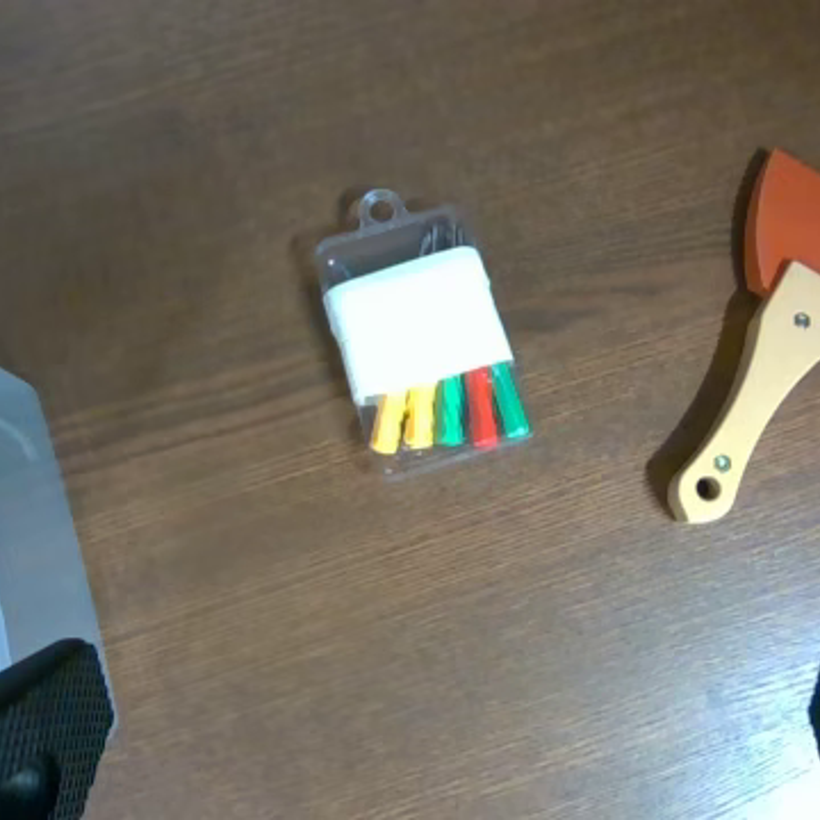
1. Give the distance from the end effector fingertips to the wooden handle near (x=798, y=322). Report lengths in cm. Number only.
29.4
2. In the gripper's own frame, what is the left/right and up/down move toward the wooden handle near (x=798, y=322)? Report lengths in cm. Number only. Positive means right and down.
[15.6, 3.2]
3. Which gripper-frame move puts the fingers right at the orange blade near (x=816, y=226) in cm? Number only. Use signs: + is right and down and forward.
[17.1, -0.5, 28.0]
